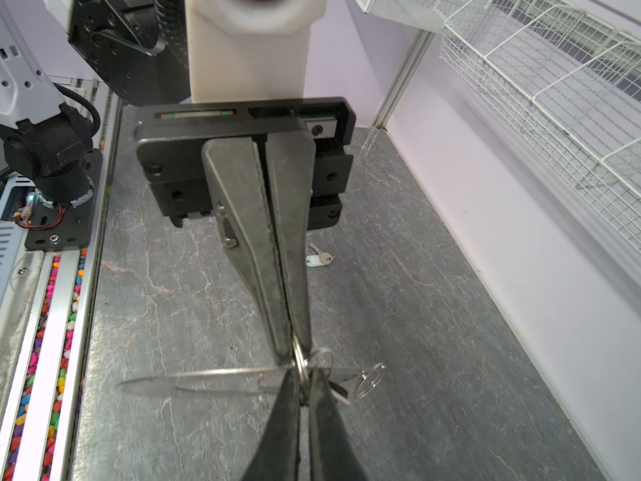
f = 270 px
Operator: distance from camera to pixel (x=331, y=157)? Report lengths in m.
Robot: 0.141 metres
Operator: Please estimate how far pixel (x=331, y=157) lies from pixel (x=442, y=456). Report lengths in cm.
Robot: 43.9 centimetres
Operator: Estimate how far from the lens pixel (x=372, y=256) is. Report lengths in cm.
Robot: 55.3 centimetres
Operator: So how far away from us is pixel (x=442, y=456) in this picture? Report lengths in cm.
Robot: 39.5 centimetres
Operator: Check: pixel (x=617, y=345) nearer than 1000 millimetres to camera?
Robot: Yes
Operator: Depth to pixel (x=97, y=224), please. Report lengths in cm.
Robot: 40.1 centimetres
